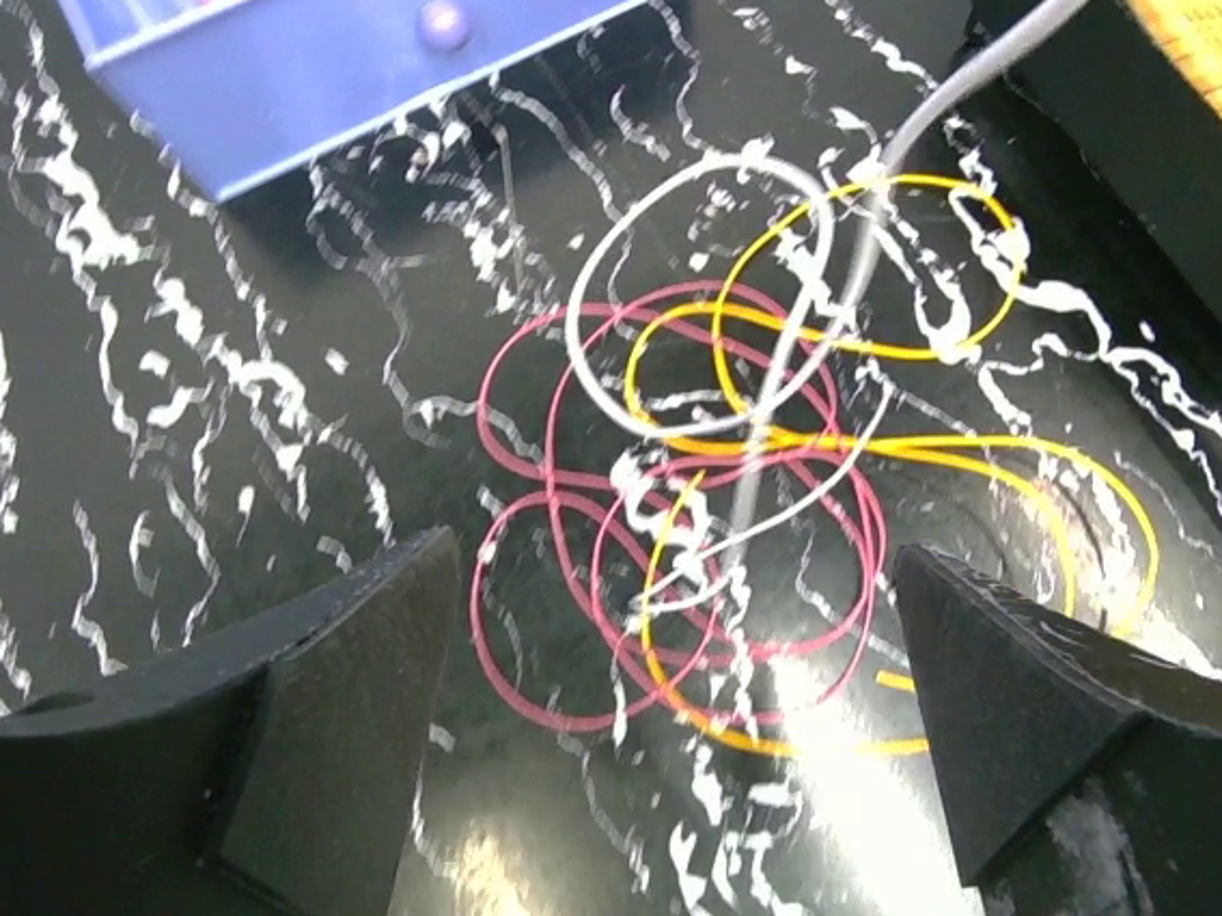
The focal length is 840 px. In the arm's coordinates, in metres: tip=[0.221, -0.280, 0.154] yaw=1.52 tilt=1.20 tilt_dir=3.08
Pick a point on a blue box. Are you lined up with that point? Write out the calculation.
Blue box: pixel (255, 78)
Where the gripper would land if lowered straight down: (679, 650)
Error right in the image ≈ -0.155 m
Error up in the image ≈ 0.194 m
Image right, in the arm's axes = (cos(yaw), sin(yaw)) = (cos(1.52), sin(1.52)) = (0.051, 0.999)
Image up, in the arm's axes = (-sin(yaw), cos(yaw)) = (-0.999, 0.051)
Move = error right · image right + error up · image up = -0.155 · (0.051, 0.999) + 0.194 · (-0.999, 0.051) = (-0.202, -0.145) m
Target = tip + move = (0.221, -0.280) + (-0.202, -0.145) = (0.019, -0.425) m
Distance to move = √((-0.202)² + (-0.145)²) = 0.249 m
Lined up (within 0.02 m)? 0.249 ≥ 0.02, so no
